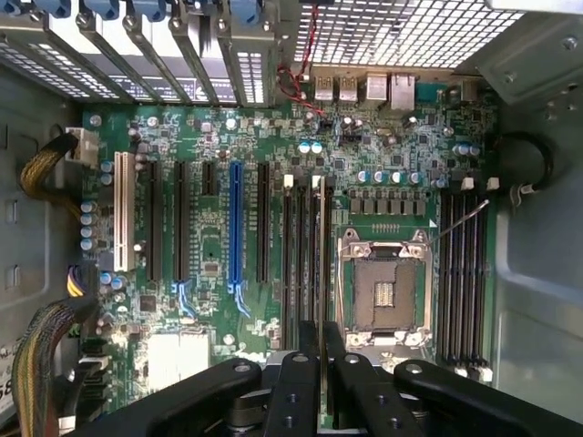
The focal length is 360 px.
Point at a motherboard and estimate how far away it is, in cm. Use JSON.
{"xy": [238, 225], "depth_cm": 26.6}
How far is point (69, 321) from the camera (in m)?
0.198
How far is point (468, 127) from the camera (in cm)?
28.4
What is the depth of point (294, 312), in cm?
27.7
